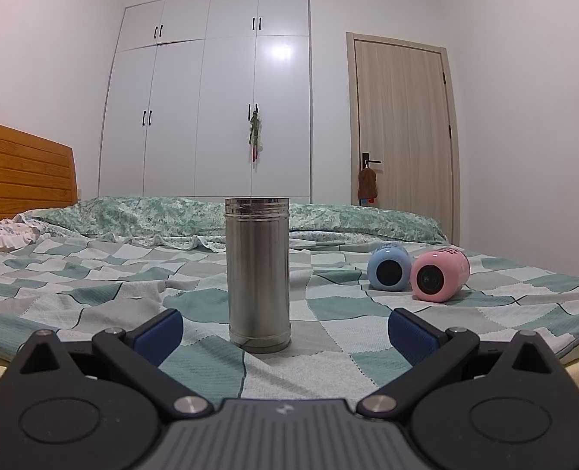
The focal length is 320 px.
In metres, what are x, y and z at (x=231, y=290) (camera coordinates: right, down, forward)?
(-0.057, 0.055, 0.310)

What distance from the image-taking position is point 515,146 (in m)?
1.724

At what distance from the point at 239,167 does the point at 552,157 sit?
2163 millimetres

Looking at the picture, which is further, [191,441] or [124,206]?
[124,206]

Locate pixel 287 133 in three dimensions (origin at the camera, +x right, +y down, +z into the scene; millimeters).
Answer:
(-14, -768, 2375)

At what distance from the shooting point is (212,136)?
2.363 metres

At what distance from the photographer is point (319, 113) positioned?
2373 millimetres

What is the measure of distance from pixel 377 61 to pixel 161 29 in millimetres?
1927

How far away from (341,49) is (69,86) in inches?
85.56

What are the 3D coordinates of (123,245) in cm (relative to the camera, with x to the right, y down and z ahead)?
(-54.9, 3.5, 97.1)

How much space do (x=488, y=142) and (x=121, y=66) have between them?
3131 mm

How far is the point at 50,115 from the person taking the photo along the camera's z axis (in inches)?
63.87

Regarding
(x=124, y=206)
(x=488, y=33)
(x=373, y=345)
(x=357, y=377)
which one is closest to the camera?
(x=357, y=377)

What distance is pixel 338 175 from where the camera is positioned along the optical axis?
2.402 m

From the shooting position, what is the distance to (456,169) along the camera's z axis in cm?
242.3

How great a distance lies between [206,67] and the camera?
2330mm

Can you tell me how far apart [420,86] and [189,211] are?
2201 millimetres

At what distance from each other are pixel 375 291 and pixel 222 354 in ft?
1.173

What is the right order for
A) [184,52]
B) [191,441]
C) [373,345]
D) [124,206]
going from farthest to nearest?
[184,52] > [124,206] > [373,345] > [191,441]

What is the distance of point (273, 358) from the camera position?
278 mm

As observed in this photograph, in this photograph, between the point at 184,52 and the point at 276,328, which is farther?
the point at 184,52

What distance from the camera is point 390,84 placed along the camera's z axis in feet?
7.779

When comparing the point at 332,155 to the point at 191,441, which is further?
the point at 332,155
